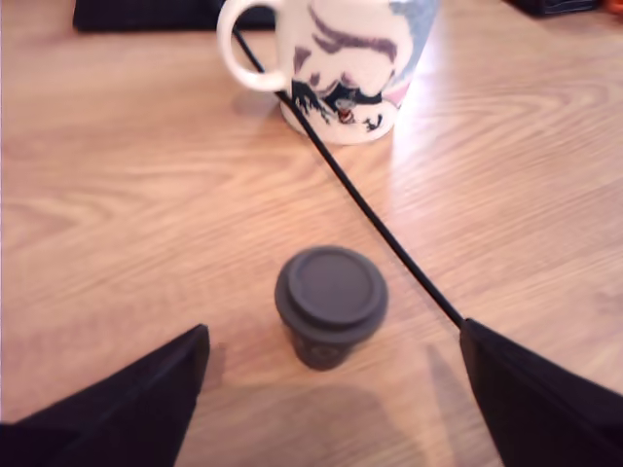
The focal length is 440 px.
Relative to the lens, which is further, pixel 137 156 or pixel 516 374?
pixel 137 156

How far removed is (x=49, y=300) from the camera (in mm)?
168

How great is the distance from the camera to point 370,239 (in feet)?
0.674

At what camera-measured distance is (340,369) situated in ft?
0.533

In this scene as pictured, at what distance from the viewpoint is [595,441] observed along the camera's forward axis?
0.244 feet

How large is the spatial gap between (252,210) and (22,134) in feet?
0.418

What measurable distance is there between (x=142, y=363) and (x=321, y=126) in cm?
16.7

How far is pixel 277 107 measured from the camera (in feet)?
0.877

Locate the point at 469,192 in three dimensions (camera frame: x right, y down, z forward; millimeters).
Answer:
(82, -21, 234)

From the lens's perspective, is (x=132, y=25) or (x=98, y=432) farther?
(x=132, y=25)

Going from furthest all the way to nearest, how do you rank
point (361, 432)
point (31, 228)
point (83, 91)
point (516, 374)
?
point (83, 91), point (31, 228), point (361, 432), point (516, 374)

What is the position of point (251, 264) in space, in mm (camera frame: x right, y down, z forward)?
(-27, 14, 189)

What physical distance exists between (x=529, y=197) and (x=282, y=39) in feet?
0.496

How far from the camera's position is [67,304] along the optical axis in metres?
0.168

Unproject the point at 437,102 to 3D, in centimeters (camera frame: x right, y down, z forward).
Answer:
(8.0, -8.5, 28.8)

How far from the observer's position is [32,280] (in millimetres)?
173

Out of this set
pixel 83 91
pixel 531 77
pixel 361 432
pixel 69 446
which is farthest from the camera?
pixel 531 77

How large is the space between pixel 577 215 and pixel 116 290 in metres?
0.225

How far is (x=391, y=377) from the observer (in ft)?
0.532

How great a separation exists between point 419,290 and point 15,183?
190mm

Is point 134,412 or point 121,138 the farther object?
point 121,138

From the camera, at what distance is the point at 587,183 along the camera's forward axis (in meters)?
0.249
